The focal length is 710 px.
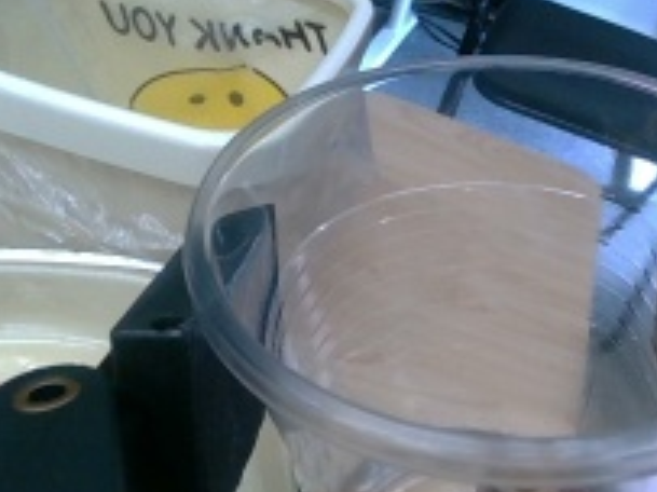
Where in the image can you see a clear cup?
(506, 328)

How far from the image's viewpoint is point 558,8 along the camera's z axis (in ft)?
4.01

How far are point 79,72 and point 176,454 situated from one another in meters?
0.32

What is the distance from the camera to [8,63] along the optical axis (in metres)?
0.31

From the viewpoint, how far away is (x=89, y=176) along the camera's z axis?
0.23 meters

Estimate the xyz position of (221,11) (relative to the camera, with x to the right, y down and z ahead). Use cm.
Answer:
(-5.1, -11.4, 34.6)

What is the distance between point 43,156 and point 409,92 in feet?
0.48

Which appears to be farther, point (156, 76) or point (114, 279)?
point (156, 76)

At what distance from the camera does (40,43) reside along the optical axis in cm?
33.1

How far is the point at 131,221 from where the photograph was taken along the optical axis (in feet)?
0.77

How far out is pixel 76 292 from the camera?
0.20 meters

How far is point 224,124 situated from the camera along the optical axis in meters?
0.39

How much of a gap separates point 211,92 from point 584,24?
101.6 centimetres

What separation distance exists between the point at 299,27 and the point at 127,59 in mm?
94

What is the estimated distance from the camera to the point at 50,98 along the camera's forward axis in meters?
0.22

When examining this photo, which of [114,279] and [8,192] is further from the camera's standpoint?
[8,192]

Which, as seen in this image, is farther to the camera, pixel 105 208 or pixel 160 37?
pixel 160 37

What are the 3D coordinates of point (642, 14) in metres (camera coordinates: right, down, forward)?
(0.765, -0.565, 1.630)
